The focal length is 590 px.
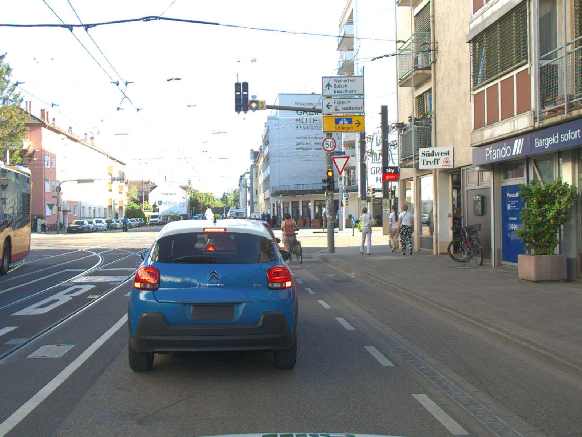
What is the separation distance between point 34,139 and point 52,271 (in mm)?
57348

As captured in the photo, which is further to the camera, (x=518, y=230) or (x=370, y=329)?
(x=518, y=230)

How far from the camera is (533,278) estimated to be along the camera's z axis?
11645mm

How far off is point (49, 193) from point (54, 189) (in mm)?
2510

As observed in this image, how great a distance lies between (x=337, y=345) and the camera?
283 inches

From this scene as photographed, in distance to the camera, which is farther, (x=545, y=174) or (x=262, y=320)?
(x=545, y=174)

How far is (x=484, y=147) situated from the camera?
47.6 feet

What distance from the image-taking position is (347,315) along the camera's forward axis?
9383mm

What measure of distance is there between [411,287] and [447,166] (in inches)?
286

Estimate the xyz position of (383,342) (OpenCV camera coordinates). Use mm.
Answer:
(1167, 1491, 7466)

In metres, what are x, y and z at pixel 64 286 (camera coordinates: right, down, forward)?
(-4.97, 1.43, 12.77)

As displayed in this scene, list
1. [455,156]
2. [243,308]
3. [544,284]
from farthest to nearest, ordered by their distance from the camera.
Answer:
[455,156]
[544,284]
[243,308]

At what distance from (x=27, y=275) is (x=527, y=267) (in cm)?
1221

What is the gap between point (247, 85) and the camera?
75.1ft

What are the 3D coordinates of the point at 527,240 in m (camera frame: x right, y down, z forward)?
(4.73, 0.43, 11.86)

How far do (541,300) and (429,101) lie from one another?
478 inches

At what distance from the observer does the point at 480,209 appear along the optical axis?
52.7 ft

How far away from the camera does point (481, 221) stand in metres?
15.6

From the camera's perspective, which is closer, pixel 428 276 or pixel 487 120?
pixel 428 276

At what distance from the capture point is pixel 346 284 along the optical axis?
1343 centimetres

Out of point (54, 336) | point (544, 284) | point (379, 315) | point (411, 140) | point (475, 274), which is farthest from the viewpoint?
point (411, 140)

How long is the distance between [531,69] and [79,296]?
32.5 ft

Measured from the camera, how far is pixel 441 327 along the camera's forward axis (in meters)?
8.13
